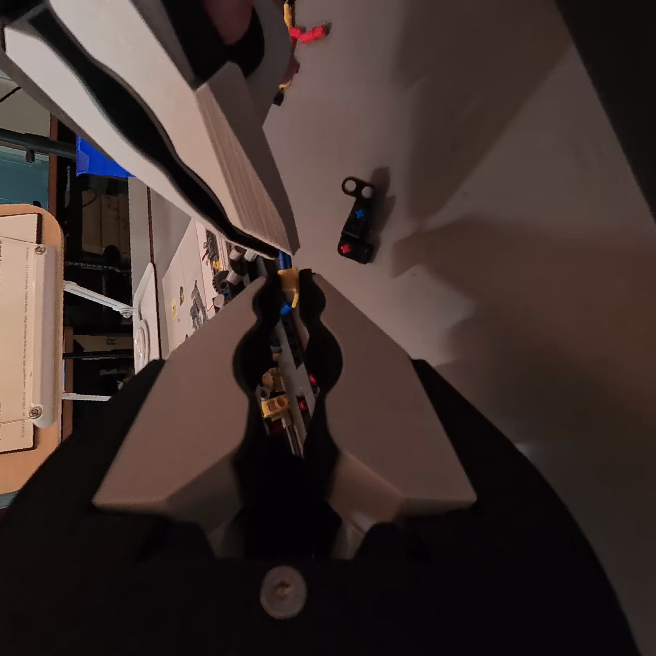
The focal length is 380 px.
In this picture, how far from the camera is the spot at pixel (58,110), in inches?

4.6

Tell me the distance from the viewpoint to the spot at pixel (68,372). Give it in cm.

156.7

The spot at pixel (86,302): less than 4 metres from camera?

yes

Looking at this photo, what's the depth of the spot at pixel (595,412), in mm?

109

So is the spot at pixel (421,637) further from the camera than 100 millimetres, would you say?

no

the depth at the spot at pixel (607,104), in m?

0.099

